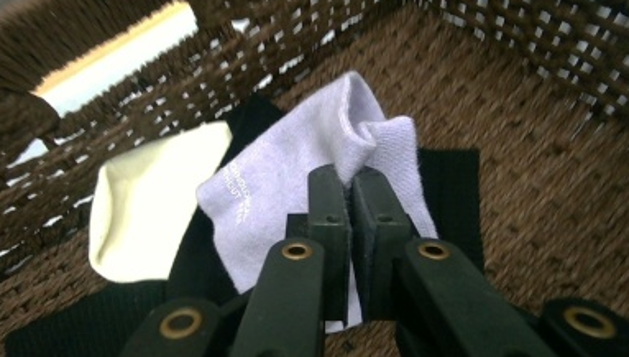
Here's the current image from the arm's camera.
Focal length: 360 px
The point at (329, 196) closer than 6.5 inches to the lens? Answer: yes
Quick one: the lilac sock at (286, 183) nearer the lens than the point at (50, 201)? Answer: yes
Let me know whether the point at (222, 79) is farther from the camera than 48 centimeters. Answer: no
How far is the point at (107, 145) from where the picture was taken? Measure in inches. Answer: About 7.0 inches from the camera.
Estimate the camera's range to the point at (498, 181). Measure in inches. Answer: It's roughly 7.5 inches from the lens.
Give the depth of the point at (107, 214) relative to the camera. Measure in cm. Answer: The camera is 17.9 centimeters from the point at (107, 214).
